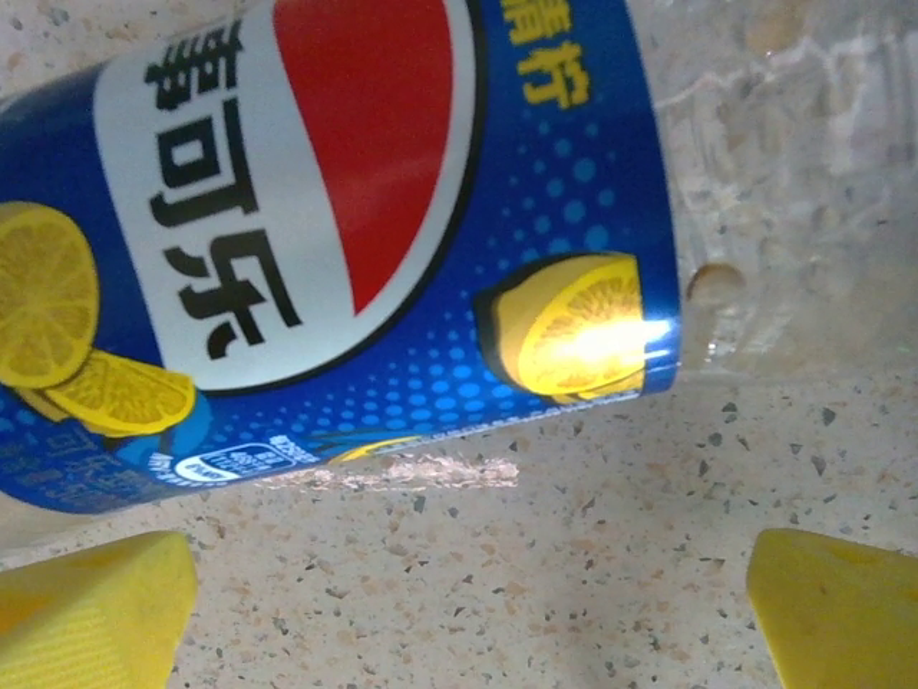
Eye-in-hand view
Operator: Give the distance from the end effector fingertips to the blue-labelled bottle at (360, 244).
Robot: It measures 6.3 centimeters.
